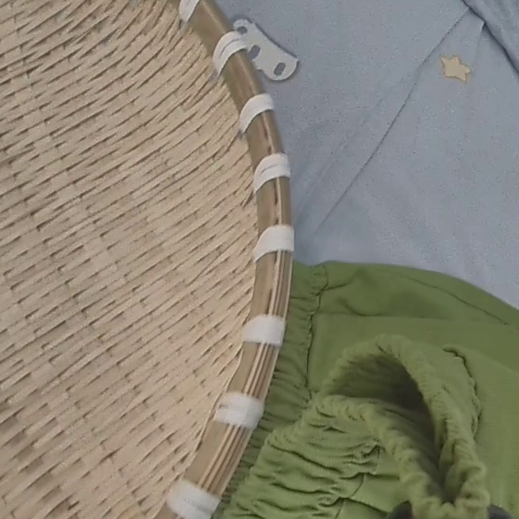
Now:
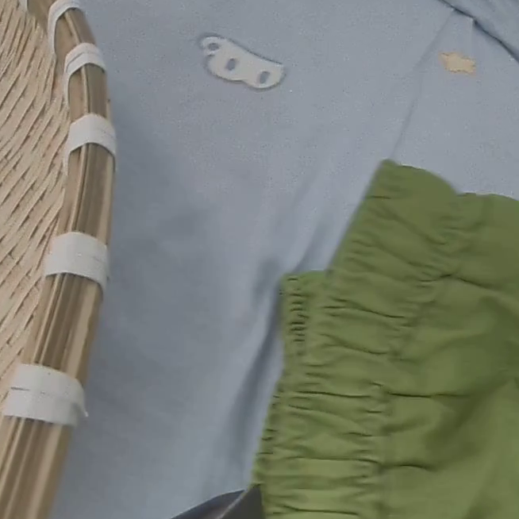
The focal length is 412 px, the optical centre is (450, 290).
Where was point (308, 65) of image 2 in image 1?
[319, 60]
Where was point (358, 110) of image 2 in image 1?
[353, 111]
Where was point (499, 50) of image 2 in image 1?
[500, 57]
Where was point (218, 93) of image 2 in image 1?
hidden
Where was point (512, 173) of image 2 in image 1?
[475, 185]
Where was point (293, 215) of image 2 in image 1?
hidden
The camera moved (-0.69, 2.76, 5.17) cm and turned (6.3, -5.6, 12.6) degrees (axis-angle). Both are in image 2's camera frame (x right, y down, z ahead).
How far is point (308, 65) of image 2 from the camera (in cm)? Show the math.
Match in image 1: (319, 60)
Lens distortion: too large to triangulate
Estimated depth ≈ 21.7 cm
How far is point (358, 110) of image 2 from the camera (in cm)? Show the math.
Match in image 1: (353, 111)
Lens distortion: too large to triangulate
Estimated depth ≈ 22.3 cm
